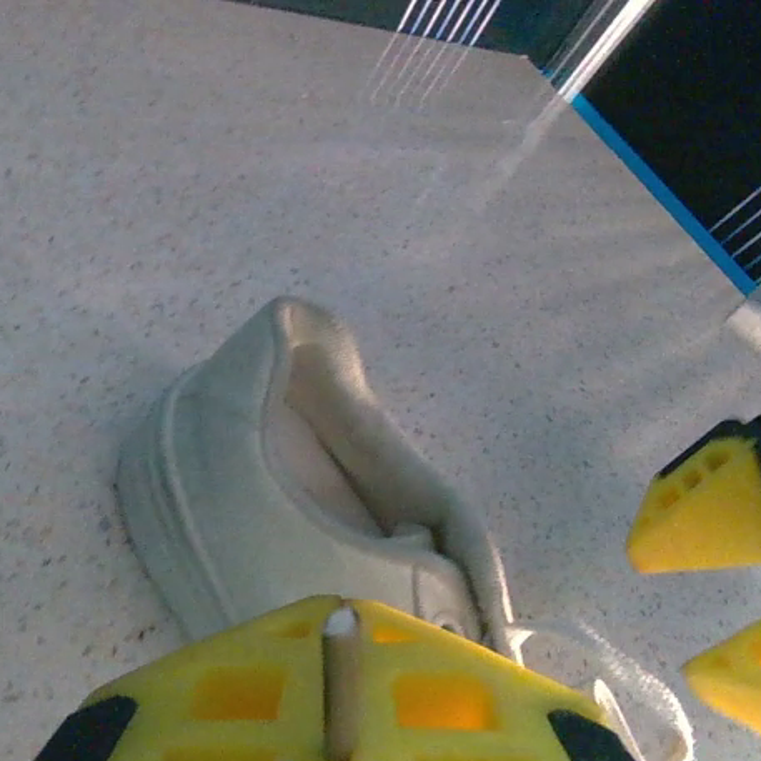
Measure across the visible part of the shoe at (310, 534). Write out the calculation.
Physical span ≈ 9.3 cm
Edge pixels: (182, 627), (420, 456)
Span in pixels = √((420 - 182)² + (627 - 456)²) = 293 px
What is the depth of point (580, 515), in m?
0.34
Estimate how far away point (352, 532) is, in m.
0.17
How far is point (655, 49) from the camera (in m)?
0.72
